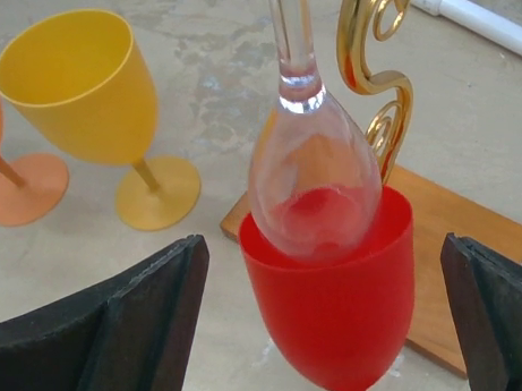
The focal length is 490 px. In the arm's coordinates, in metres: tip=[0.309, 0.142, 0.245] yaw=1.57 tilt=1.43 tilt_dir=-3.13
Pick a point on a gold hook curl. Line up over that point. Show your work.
Gold hook curl: at (367, 1)
Spot straight below the gripper: (333, 281)
Error right in the image ≈ 0.016 m
Error up in the image ≈ 0.088 m
Image right, in the arm's axes = (cos(yaw), sin(yaw)) = (cos(1.57), sin(1.57)) = (0.001, 1.000)
Image up, in the arm's axes = (-sin(yaw), cos(yaw)) = (-1.000, 0.001)
Move = error right · image right + error up · image up = 0.016 · (0.001, 1.000) + 0.088 · (-1.000, 0.001) = (-0.088, 0.016) m
New position = tip + move = (0.309, 0.142) + (-0.088, 0.016) = (0.221, 0.158) m
Distance to move = √((-0.088)² + 0.016²) = 0.089 m
Already lined up (within 0.02 m)? 0.089 ≥ 0.02, so no
